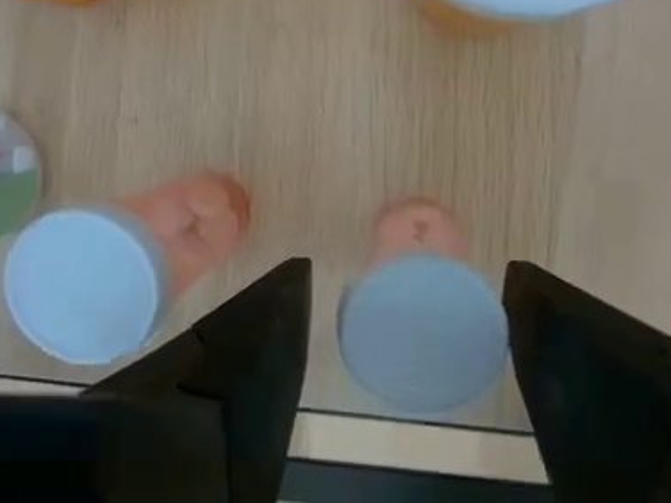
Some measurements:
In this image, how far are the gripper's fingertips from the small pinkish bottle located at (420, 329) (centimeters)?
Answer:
Around 2.9 centimeters, I'd say.
